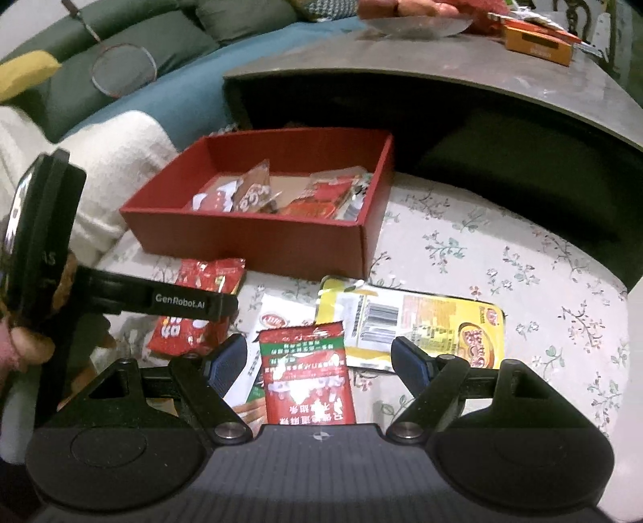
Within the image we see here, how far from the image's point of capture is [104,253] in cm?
33.9

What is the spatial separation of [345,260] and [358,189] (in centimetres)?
12.6

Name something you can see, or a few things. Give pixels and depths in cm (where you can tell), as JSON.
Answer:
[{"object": "red-green packet", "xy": [307, 374]}, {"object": "yellow packet", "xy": [414, 322], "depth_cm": 21.5}]

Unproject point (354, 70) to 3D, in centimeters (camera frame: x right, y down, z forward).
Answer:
(3.6, -21.4, 26.7)

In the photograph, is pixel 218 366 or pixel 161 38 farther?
pixel 161 38

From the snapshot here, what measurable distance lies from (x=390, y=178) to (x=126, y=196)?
13.29 inches

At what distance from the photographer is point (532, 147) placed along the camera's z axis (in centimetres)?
21.4

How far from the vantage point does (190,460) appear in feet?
0.14

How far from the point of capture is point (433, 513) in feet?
0.11

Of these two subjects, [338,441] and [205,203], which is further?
[205,203]

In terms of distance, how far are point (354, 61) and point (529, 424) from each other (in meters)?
0.37

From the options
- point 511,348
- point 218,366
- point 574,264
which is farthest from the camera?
point 574,264

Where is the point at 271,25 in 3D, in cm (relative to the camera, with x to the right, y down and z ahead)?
(-20.7, -104.2, 94.4)

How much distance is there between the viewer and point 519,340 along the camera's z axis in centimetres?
19.7

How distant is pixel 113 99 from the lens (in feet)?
1.94

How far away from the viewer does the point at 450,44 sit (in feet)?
1.20

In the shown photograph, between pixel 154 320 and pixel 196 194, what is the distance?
21.8 cm

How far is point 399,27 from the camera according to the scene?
39.0 cm
